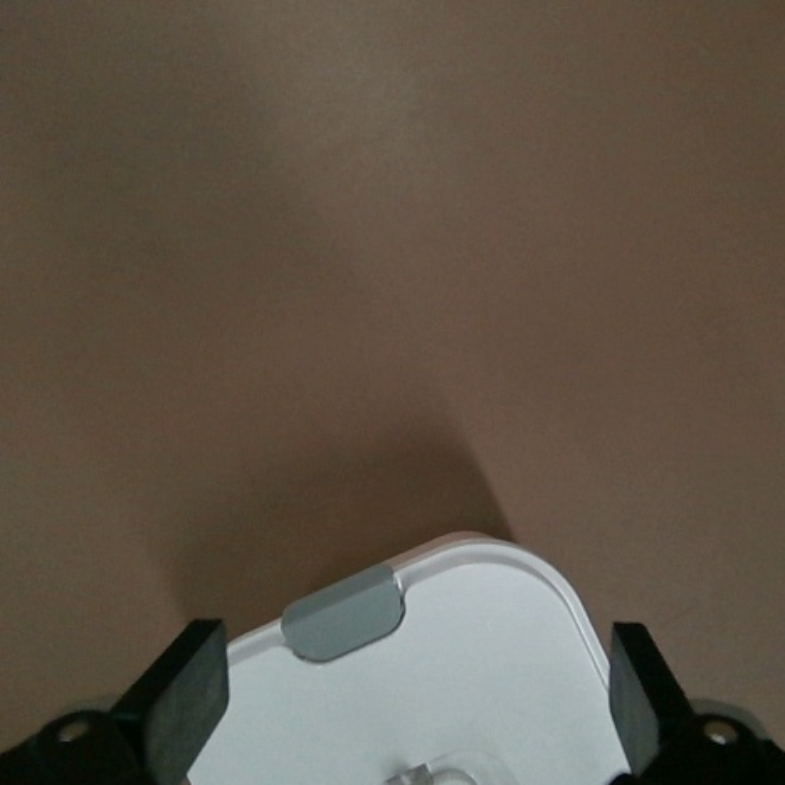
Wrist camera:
[request] Euclidean distance, fingertips → the lid located at 451,688 (inches)?
[reply] ~8.2 inches
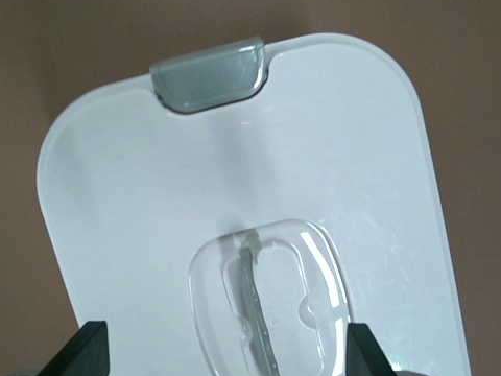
[request] Euclidean distance, fingertips → the lid located at 227,233 (inches)?
[reply] ~3.5 inches
